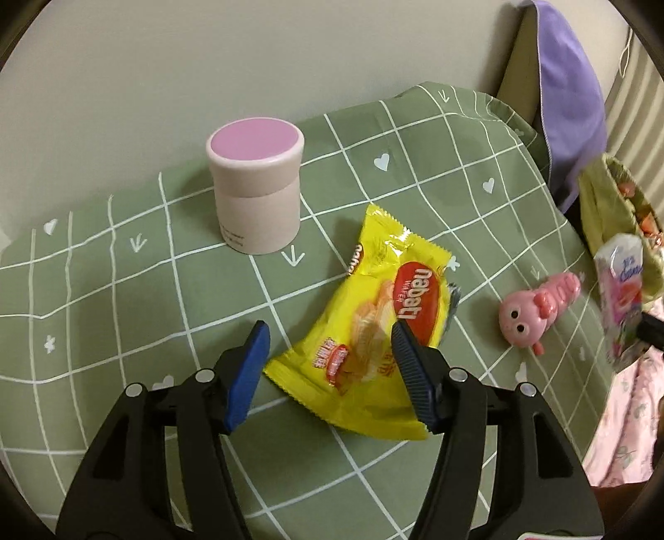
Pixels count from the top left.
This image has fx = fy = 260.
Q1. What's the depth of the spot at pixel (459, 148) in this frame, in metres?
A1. 0.184 m or so.

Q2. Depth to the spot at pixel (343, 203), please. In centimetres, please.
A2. Roughly 18.0 cm from the viewpoint.

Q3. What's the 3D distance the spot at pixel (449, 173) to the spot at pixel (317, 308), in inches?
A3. approx 6.3 in

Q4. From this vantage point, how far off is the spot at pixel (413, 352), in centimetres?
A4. It's 8.8 cm away.

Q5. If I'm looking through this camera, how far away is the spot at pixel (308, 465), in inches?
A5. Close to 3.6 in.

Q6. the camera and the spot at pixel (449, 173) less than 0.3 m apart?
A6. Yes

